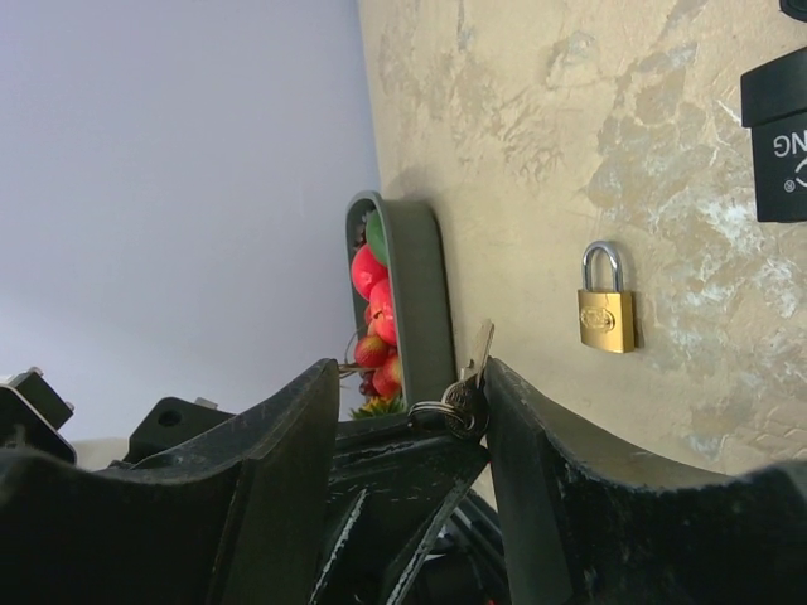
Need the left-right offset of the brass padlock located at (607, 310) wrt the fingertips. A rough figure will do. 102 millimetres right
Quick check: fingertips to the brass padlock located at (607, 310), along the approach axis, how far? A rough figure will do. 82 millimetres
